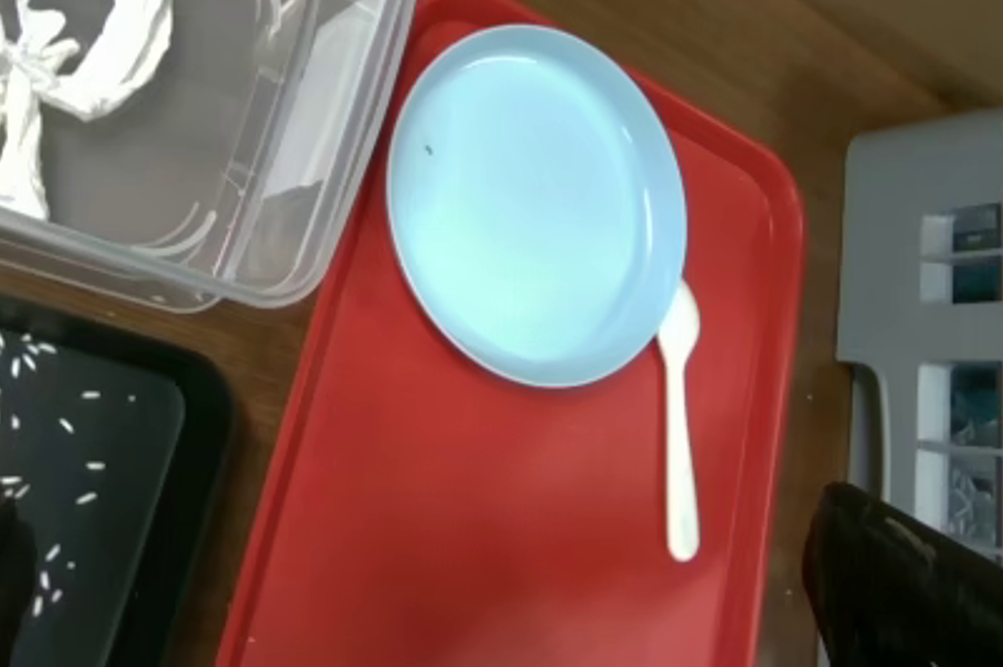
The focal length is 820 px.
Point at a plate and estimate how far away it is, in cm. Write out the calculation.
Location: (535, 184)
Edge pixels: (504, 26), (569, 384)
Apparent span = √((569 - 504)² + (384 - 26)²) = 364 px
True span ≈ 18.7 cm
Distance = focal length × true span / apparent span = 820 × 18.7 / 364 = 42.1 cm
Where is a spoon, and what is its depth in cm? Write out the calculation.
Location: (680, 324)
Edge pixels: (678, 289), (678, 560)
Apparent span = 560 - 289 = 271 px
True span ≈ 14.8 cm
Distance = focal length × true span / apparent span = 820 × 14.8 / 271 = 44.8 cm
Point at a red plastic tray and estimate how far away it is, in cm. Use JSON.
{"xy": [457, 562], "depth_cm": 38.1}
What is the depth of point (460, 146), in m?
0.409
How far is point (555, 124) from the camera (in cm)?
44.1
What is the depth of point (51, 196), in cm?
31.7
